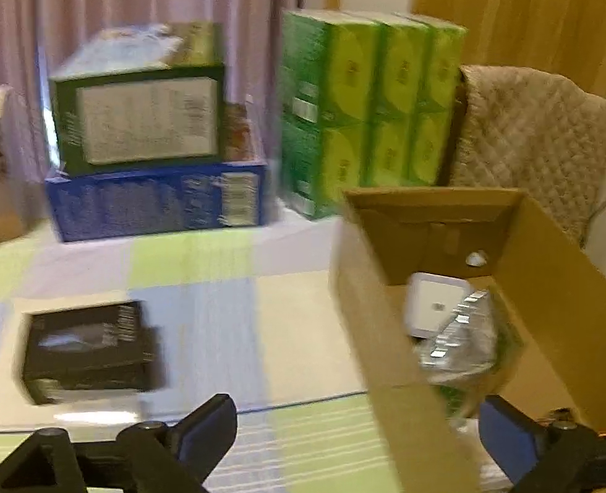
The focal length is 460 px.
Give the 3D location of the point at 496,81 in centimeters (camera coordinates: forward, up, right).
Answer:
(69.3, 28.4, 31.4)

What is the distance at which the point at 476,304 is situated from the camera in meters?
0.427

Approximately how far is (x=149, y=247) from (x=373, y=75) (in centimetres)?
34.6

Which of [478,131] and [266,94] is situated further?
[266,94]

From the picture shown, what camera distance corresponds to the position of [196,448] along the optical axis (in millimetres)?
108

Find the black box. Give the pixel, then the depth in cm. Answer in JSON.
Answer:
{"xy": [90, 350], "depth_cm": 36.9}

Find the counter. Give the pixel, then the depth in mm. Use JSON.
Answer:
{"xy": [260, 331], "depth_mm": 460}

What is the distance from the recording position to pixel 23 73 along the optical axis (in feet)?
4.060

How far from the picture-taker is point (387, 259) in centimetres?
49.5

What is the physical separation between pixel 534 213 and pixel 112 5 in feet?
4.441

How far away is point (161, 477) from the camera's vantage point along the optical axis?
0.246ft

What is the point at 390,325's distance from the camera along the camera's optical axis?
1.051 feet

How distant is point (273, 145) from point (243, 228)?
0.127 m

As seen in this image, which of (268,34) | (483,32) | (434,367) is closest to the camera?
(434,367)

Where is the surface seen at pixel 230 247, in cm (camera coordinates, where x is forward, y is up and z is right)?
(56.5, -0.1, -8.9)

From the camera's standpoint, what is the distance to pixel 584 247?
3.067 ft

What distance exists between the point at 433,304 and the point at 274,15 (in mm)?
1208

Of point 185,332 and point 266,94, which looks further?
point 266,94

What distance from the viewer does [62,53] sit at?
1.256 metres
